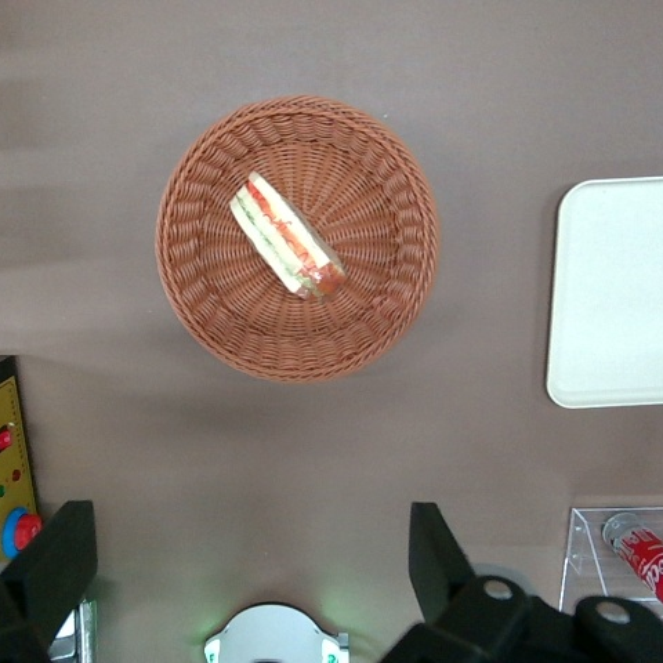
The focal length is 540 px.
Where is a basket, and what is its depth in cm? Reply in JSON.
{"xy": [189, 276], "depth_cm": 59.0}
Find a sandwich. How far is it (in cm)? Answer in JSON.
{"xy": [286, 238], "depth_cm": 50.4}
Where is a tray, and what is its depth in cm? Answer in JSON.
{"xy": [645, 290], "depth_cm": 61.4}
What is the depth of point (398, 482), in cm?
68.5
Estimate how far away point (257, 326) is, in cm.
62.0
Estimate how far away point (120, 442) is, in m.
0.68
